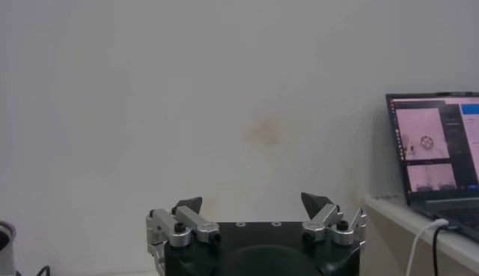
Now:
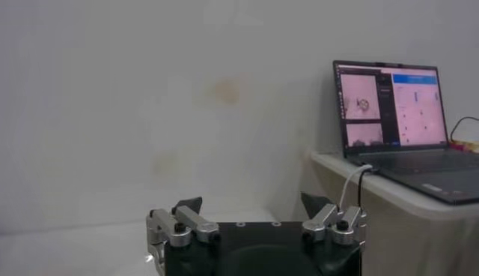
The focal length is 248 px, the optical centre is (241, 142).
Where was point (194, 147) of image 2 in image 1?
[236, 192]
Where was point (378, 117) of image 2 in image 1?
[446, 156]
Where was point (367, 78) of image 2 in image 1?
[429, 111]
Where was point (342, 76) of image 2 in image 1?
[398, 111]
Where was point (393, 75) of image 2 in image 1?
[461, 105]
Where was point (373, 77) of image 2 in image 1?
[435, 110]
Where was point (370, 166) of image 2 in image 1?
[446, 222]
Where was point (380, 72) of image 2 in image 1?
[445, 103]
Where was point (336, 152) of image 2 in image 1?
[395, 196]
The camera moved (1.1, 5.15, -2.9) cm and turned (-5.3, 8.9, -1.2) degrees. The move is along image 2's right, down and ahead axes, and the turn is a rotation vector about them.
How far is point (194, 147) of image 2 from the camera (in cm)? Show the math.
Match in image 1: (236, 192)
Lens distortion: small
With the camera's turn undone = (236, 192) rotated by (5.3, -8.9, 1.2) degrees = (197, 169)
Shift in y = 169 - 147 = 22 px
Pixels from centre = 169 - 142 = 27 px
Depth = (focal length * move down - pixels from centre * move ahead) / shift = (248 * 5.15 - 27 * (-2.9)) / 22 = (1277.2 - (-78.3)) / 22 = 1355.5 / 22 = 61.6 cm
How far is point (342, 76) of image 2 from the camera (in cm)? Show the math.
Match in image 1: (398, 111)
Lens distortion: small
With the camera's turn undone = (398, 111) rotated by (5.3, -8.9, 1.2) degrees = (351, 94)
Shift in y = 94 - 76 = 18 px
Pixels from centre = 94 - 142 = -48 px
Depth = (focal length * move down - pixels from centre * move ahead) / shift = (248 * 5.15 - (-48) * (-2.9)) / 18 = (1277.2 - 139.2) / 18 = 1138 / 18 = 63.2 cm
